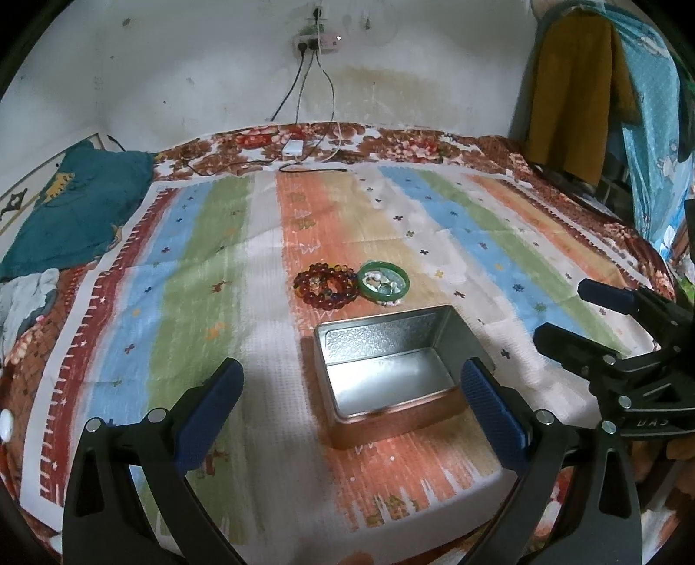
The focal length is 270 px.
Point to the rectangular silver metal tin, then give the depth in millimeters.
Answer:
(389,363), 276 millimeters

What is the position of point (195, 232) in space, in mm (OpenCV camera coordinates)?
(-305, -106, 448)

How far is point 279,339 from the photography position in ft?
0.941

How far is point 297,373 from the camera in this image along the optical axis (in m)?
0.257

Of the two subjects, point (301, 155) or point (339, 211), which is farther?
point (301, 155)

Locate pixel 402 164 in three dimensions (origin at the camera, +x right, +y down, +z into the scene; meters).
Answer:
(0.172, -0.420, 0.832)

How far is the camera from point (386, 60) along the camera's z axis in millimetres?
809

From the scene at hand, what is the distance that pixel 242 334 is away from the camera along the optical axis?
0.286 meters

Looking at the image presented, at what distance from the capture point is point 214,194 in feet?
1.894

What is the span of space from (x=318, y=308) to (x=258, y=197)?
1.224ft

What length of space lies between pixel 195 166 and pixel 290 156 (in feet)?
1.074

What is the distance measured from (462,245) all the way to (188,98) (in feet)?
3.646

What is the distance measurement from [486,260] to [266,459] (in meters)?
0.453

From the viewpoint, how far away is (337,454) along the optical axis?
0.645ft

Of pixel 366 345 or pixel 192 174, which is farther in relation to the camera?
pixel 192 174

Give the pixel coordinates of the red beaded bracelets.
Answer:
(326,285)

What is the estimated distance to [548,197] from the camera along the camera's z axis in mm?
844

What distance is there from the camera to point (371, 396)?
247mm

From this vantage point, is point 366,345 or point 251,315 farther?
point 251,315
